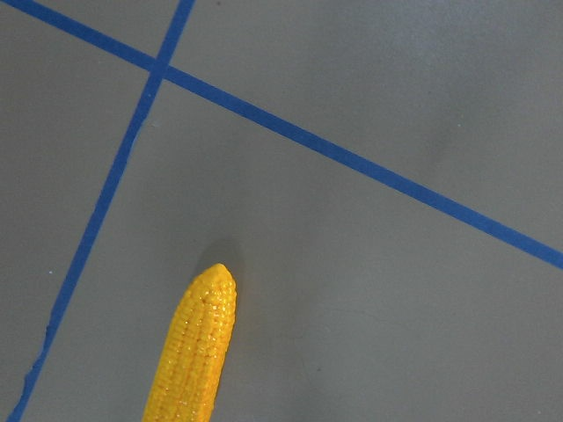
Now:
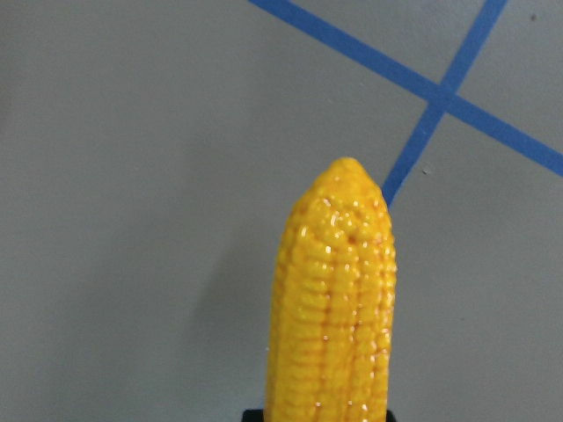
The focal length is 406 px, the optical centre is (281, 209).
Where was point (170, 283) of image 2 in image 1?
out of view
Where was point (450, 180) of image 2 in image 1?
[173, 132]
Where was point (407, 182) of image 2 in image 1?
[141, 135]
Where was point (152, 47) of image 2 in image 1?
out of view
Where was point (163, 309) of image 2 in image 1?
out of view
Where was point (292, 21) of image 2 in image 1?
[43, 15]
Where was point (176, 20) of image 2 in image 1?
out of view
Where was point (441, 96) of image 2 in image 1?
[158, 66]
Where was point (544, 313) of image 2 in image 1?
[258, 236]
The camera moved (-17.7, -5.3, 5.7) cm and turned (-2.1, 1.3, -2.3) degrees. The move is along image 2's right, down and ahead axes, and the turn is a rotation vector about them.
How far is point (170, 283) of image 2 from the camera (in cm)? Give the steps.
Match in image 1: out of view, so can't triangulate
Depth ≈ 24.7 cm
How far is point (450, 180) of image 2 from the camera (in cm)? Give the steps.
Match in image 1: (173, 132)
Lens distortion: small
Corrected for the turn = (173, 132) rotated by (2.1, -1.3, 2.3) degrees = (166, 111)
Parallax in x = 166 - 450 = -284 px
Pixels from centre = 166 - 281 = -115 px
Depth = (focal length × move right - pixels from centre × move ahead) / parallax = (406 × (-17.7) - (-115) × 5.7) / (-284) = (-7186.2 - (-655.5)) / (-284) = -6530.7 / (-284) = 23.0 cm
